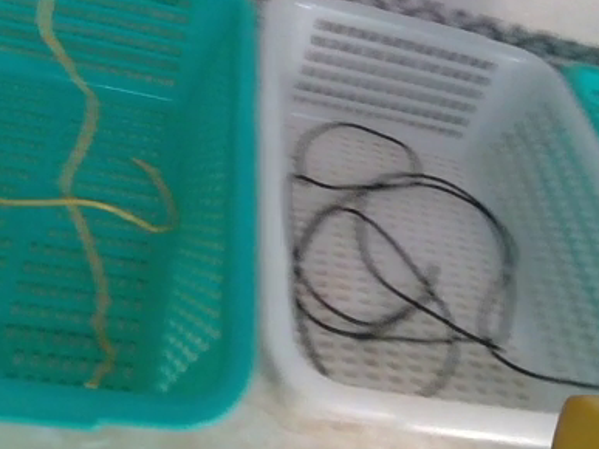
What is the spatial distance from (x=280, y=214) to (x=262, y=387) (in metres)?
0.12

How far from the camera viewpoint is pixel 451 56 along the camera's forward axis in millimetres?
531

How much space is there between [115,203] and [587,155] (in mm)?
352

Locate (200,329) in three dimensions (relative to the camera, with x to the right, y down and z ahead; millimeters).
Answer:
(-51, 53, 312)

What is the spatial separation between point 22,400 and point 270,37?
0.30 meters

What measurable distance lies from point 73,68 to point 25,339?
24.0 cm

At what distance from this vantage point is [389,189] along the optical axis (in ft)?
1.71

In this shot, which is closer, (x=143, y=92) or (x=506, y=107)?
(x=143, y=92)

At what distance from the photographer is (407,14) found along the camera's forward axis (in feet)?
1.86

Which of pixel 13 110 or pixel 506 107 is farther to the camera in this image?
pixel 506 107

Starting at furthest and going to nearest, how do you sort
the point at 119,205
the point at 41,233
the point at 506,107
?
the point at 506,107 → the point at 119,205 → the point at 41,233

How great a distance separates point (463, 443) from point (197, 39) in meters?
0.35

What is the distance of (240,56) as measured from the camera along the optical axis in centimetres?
41.2

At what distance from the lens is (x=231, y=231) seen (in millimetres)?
317

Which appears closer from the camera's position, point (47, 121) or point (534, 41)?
point (47, 121)

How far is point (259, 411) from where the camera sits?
37.1 cm

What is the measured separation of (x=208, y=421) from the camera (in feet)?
0.82

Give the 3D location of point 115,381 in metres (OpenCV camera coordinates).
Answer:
(-0.107, 0.091, 0.348)

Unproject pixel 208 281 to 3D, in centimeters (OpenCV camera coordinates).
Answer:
(-4.9, 3.0, 32.6)

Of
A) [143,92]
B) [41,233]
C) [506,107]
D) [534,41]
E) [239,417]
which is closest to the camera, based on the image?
[239,417]

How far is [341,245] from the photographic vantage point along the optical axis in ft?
1.53

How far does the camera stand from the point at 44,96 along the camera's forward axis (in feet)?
1.53

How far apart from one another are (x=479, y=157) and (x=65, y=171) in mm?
364
